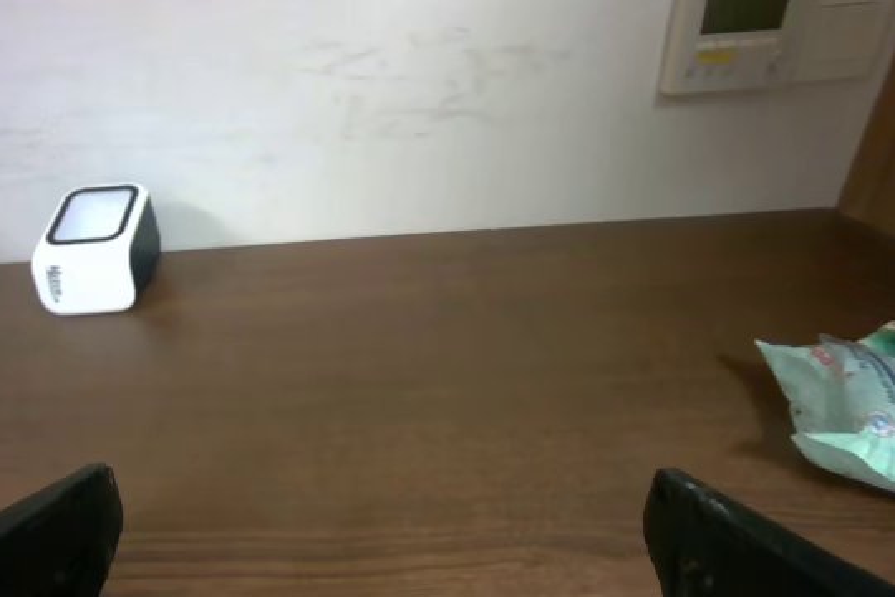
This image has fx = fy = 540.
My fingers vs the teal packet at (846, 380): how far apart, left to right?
Something like 26.6 cm right.
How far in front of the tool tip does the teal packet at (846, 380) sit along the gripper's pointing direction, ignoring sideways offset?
About 18.8 cm along the axis.
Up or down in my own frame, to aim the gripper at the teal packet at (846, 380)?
Move down.
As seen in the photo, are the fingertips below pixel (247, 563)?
No.
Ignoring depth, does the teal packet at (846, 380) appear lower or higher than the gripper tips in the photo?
In the photo, the teal packet at (846, 380) appears higher than the gripper tips.
